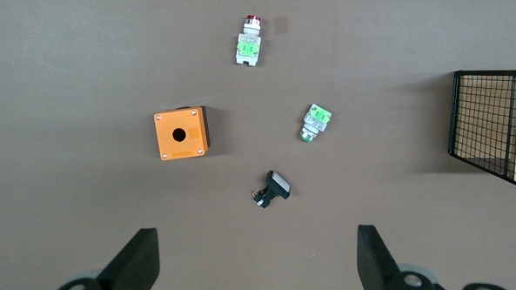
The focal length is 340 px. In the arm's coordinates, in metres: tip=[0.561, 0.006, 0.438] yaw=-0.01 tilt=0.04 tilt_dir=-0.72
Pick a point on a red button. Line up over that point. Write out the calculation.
Red button: at (249, 42)
Going straight down, the gripper lands at: (269, 113)
Error right in the image ≈ -0.030 m
Error up in the image ≈ 0.126 m
Image right, in the arm's axes = (cos(yaw), sin(yaw)) = (cos(-0.01), sin(-0.01)) = (1.000, -0.010)
Image up, in the arm's axes = (-sin(yaw), cos(yaw)) = (0.010, 1.000)
Move = error right · image right + error up · image up = -0.030 · (1.000, -0.010) + 0.126 · (0.010, 1.000) = (-0.029, 0.126) m
New position = tip + move = (0.561, 0.006) + (-0.029, 0.126) = (0.532, 0.132) m
Length of the move = √((-0.029)² + 0.126²) = 0.129 m
Lined up to begin with (within 0.02 m)? 0.129 ≥ 0.02, so no
